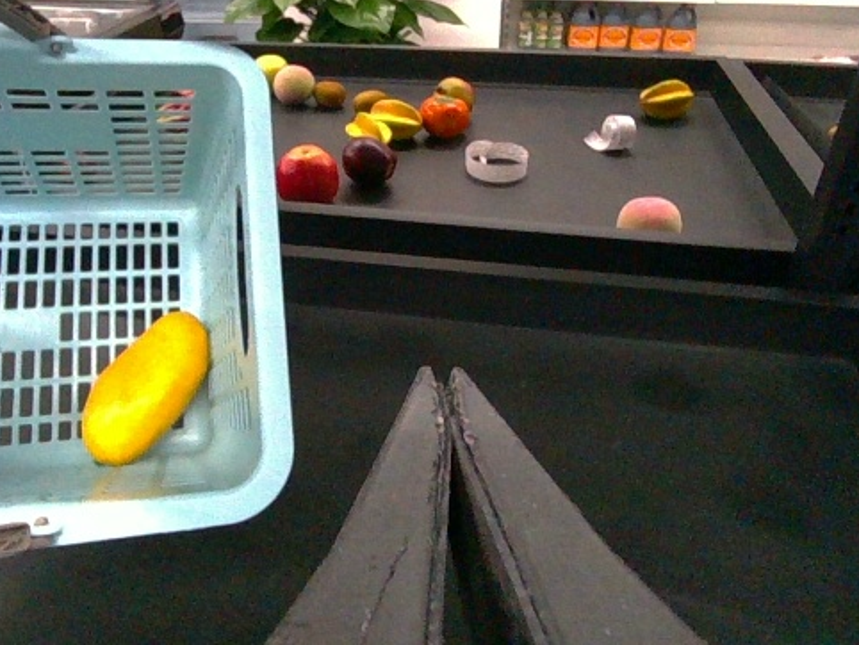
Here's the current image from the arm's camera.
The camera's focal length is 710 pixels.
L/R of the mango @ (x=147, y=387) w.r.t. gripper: Left
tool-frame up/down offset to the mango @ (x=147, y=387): 11.1 in down
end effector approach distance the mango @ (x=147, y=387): 11.9 in
